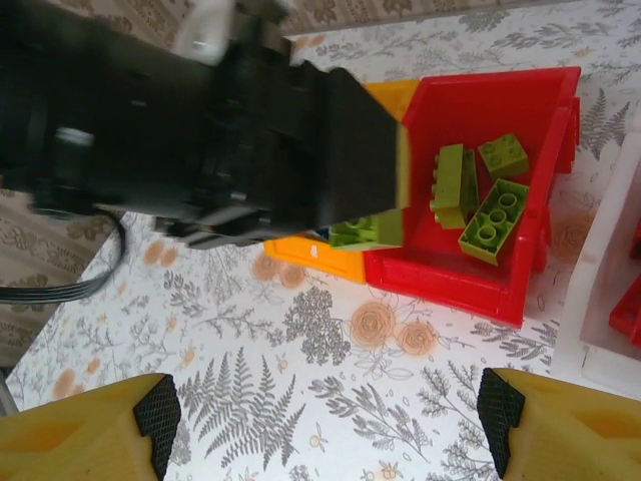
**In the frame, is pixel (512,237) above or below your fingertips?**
Above.

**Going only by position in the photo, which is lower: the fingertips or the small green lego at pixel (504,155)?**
The fingertips.

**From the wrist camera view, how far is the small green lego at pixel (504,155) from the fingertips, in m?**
About 0.300m.

